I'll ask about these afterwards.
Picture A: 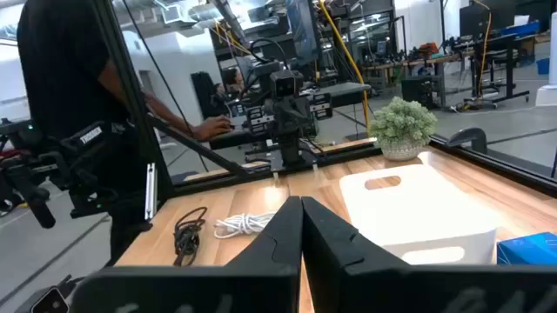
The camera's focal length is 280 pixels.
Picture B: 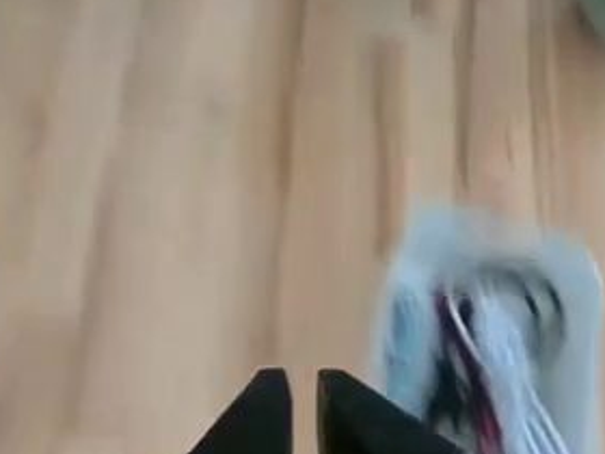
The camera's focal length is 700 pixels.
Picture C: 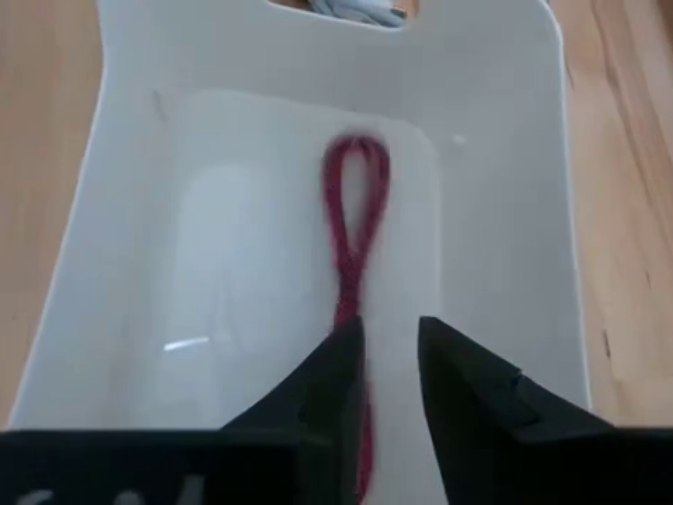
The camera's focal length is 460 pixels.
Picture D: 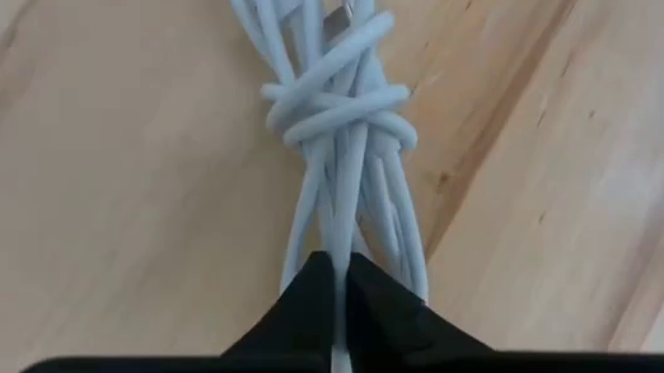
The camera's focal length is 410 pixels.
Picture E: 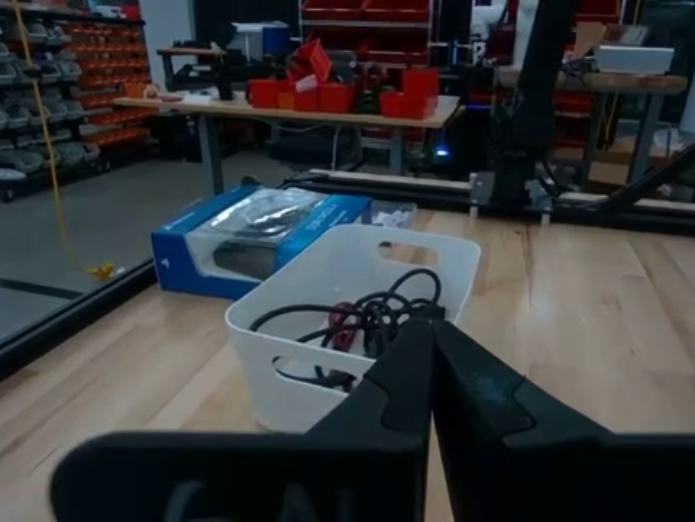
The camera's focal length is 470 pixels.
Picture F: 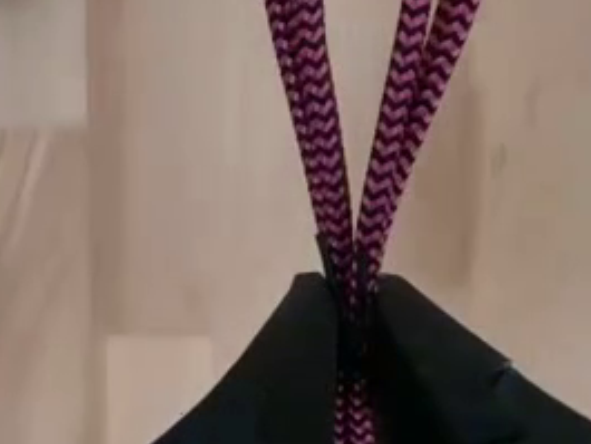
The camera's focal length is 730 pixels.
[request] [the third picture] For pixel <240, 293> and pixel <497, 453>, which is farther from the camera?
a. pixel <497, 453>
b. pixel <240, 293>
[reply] b
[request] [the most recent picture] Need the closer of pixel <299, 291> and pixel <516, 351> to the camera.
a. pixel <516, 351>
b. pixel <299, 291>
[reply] b
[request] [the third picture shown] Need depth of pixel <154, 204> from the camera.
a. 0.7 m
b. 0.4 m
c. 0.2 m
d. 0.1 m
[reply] c
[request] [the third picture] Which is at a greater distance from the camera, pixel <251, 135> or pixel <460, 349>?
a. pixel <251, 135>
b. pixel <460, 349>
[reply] a
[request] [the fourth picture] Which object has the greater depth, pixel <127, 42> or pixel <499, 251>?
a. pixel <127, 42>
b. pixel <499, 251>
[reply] b
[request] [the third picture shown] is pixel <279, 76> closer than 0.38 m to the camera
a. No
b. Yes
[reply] b
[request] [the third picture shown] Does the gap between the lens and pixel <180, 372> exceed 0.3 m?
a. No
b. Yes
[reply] a
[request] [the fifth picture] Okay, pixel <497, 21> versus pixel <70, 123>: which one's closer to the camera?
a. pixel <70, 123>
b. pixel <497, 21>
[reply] b
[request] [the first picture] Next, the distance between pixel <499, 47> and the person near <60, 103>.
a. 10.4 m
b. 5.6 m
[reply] b
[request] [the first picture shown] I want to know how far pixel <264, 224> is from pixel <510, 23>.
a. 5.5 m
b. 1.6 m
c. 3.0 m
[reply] a
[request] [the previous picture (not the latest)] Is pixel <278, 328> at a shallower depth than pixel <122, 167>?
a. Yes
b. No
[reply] a
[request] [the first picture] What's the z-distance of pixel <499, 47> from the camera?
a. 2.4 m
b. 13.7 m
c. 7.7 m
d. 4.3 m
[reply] d
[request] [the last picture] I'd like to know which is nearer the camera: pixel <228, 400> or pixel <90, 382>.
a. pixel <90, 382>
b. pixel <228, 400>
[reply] b
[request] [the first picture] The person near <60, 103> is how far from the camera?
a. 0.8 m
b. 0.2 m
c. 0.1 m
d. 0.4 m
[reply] a
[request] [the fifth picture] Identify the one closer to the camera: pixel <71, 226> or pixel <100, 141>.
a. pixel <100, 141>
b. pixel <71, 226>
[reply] b
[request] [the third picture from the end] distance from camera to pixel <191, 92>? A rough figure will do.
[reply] 0.1 m.
